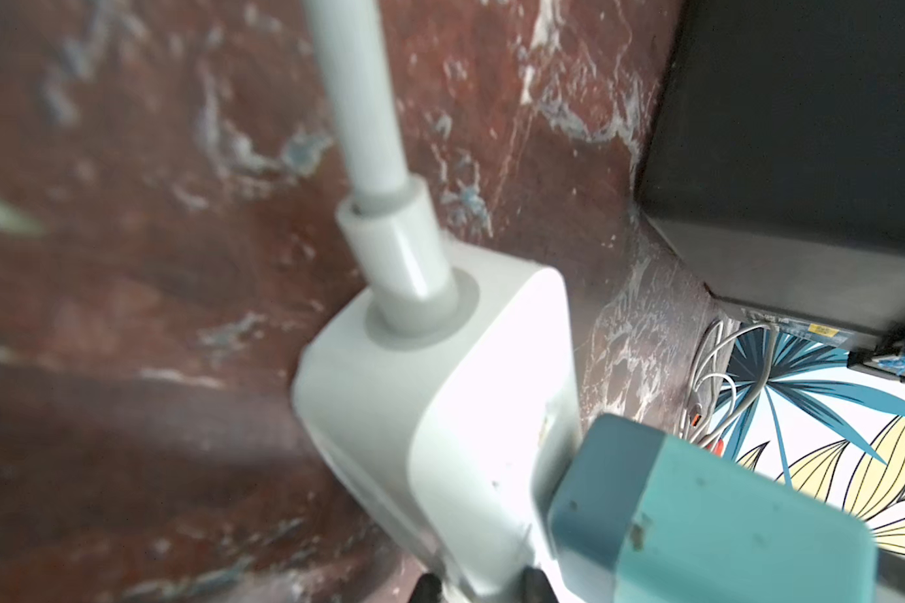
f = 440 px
Input: quick one: does the teal charger move right or left to get to the white power strip?
Output: left
Input: Image-space vertical direction needed to move the white power strip onto the teal charger: up or down?
Output: down
